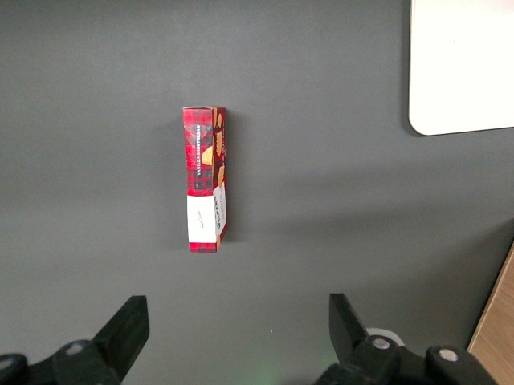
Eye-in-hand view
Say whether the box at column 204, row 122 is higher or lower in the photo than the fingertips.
higher
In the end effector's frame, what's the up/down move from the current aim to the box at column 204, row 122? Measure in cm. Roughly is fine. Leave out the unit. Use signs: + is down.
-11
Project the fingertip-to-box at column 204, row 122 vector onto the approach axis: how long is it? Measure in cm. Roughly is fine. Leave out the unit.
28
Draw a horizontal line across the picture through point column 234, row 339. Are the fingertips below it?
no
